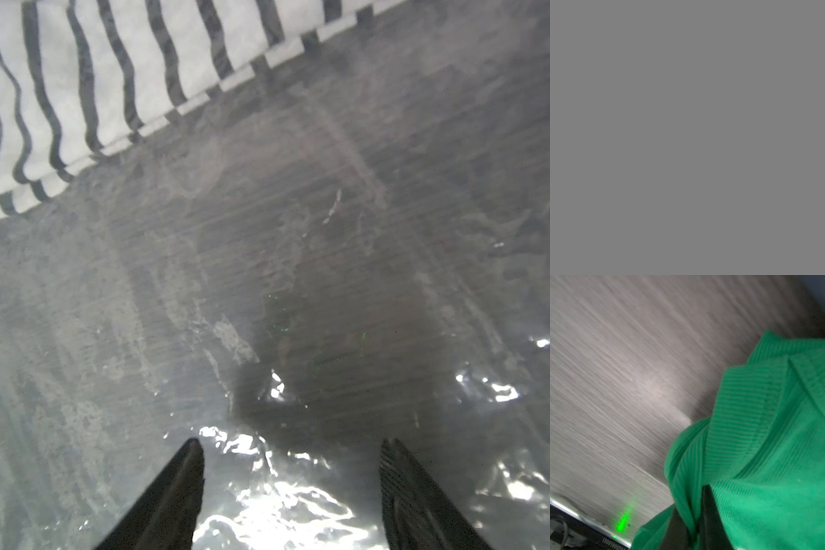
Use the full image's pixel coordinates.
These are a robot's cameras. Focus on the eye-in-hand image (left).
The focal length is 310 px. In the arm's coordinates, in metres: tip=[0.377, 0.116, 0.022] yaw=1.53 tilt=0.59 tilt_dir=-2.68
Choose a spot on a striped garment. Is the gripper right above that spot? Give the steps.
Striped garment: at (41, 95)
Where the gripper would land: (308, 443)
Error right in the image ≈ -0.115 m
Error up in the image ≈ 0.123 m
Image right, in the arm's axes = (cos(yaw), sin(yaw)) = (cos(1.53), sin(1.53)) = (0.041, 0.999)
Image up, in the arm's axes = (-sin(yaw), cos(yaw)) = (-0.999, 0.041)
Move = error right × image right + error up × image up = -0.115 × (0.041, 0.999) + 0.123 × (-0.999, 0.041) = (-0.128, -0.110) m
New position = tip + move = (0.377, 0.116) + (-0.128, -0.110) = (0.249, 0.006) m
Length of the move = √((-0.128)² + (-0.110)²) = 0.169 m
Lined up (within 0.02 m)? 0.169 ≥ 0.02, so no
